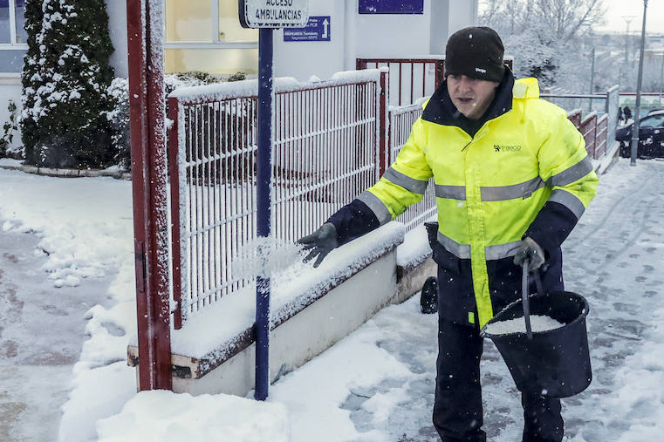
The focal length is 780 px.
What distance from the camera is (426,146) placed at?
10.9ft

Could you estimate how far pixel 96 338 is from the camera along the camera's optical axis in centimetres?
484

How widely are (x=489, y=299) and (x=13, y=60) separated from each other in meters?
10.8

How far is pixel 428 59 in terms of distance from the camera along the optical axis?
10.2 metres

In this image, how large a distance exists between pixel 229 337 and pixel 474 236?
4.22 ft

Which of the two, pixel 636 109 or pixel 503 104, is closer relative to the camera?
pixel 503 104

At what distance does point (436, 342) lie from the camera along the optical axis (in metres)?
5.11

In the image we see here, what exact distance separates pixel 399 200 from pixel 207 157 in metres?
0.95

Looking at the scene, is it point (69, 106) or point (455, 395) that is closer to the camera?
point (455, 395)

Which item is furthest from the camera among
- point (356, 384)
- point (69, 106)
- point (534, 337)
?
point (69, 106)

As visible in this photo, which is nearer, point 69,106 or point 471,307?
point 471,307

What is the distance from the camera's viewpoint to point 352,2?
32.1 ft

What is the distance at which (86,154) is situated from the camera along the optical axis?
1018cm

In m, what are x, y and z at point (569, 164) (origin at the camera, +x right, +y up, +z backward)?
(0.92, 0.22, -3.07)

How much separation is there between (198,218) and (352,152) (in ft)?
6.63

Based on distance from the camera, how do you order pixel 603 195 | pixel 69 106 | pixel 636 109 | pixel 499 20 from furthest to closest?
pixel 499 20 → pixel 636 109 → pixel 603 195 → pixel 69 106

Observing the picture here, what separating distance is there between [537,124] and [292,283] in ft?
6.22

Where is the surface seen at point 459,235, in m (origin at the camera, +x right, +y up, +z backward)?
(0.52, -0.06, -3.22)

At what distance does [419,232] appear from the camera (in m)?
6.72

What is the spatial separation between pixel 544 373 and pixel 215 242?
1681 mm

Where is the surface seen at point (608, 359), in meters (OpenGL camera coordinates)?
(1.70, -0.85, -4.88)

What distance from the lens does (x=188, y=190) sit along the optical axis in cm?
358

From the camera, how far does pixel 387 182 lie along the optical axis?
3.39 metres
